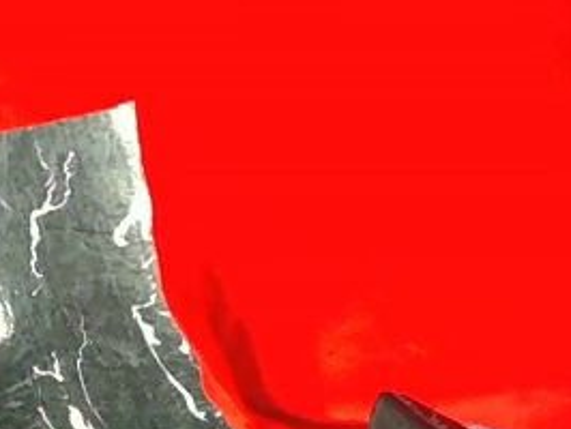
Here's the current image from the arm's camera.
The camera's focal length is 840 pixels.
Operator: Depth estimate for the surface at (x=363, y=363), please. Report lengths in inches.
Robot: 9.2 in from the camera.
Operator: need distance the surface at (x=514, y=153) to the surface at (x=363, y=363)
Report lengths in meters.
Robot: roughly 0.067 m
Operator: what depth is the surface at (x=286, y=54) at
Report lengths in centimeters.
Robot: Close to 20.7 cm.
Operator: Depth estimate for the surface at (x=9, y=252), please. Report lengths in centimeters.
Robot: I'd estimate 24.4 cm.
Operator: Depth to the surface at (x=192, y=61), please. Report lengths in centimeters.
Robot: Maybe 21.1 cm.
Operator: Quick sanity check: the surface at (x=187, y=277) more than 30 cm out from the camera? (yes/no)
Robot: No.
